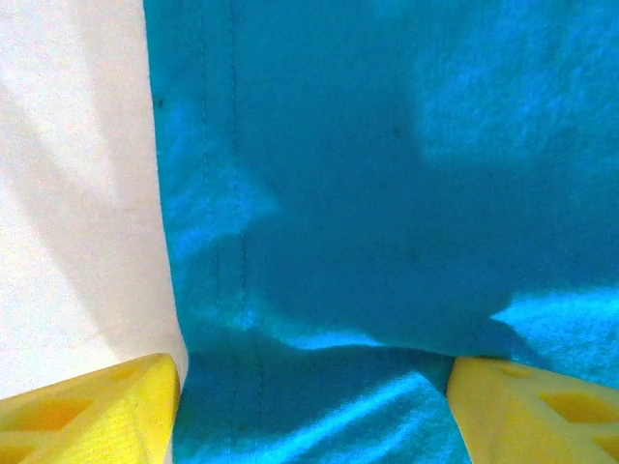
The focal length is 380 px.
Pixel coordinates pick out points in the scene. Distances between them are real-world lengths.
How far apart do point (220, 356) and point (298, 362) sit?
20 millimetres

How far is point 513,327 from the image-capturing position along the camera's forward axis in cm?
8.5

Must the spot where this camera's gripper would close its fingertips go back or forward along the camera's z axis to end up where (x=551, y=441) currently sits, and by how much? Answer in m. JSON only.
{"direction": "back", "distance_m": 0.035}

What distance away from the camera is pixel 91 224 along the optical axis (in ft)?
0.334

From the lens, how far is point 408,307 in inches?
3.43

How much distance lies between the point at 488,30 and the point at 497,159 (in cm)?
2.5

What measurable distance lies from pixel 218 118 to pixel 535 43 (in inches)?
2.60

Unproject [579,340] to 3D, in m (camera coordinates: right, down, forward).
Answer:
(0.061, 0.025, 0.084)

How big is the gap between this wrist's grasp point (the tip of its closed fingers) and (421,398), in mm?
27

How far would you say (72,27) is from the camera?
0.091 metres

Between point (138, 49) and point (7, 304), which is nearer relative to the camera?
point (138, 49)

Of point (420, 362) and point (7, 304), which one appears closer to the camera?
point (420, 362)

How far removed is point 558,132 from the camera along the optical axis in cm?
7.6

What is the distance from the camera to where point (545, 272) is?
0.265 feet

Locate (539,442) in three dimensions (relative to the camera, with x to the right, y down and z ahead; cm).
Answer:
(3.7, 3.4, 6.1)

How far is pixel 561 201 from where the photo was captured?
0.257 feet

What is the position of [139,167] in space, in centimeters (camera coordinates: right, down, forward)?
(-4.3, -1.6, 9.6)

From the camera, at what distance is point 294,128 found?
8.4 centimetres

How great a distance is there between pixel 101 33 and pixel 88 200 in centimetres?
4.2

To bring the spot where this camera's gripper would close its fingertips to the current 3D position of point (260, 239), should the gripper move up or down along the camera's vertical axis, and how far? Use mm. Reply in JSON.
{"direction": "up", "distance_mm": 33}

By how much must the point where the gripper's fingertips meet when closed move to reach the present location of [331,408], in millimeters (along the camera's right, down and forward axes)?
(4, 10, 2)

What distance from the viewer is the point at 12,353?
0.117 meters

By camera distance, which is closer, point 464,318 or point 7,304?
point 464,318

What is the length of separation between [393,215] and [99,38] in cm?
8.2

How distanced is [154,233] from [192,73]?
0.135 ft
